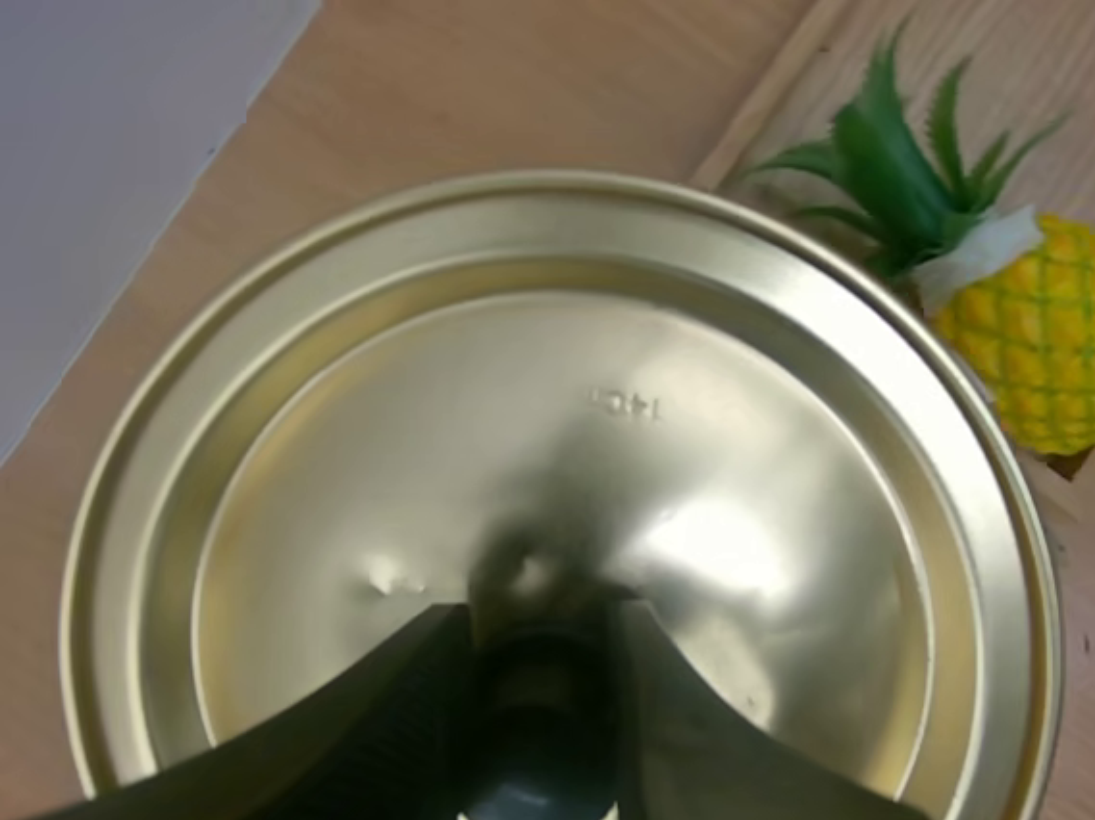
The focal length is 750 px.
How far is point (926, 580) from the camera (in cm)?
13.5
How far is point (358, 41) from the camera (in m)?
0.262
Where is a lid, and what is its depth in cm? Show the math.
Pixel: (618, 370)
Opposite edges: (104, 454), (1050, 566)
Apparent size = √((1050 - 104)² + (566 - 454)²) = 953 px
True size ≈ 16.1 cm
Depth = focal length × true size / apparent size = 750 × 16.1 / 953 = 12.7 cm
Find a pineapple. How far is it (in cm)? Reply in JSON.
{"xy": [1074, 332], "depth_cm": 19.5}
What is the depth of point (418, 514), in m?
0.136
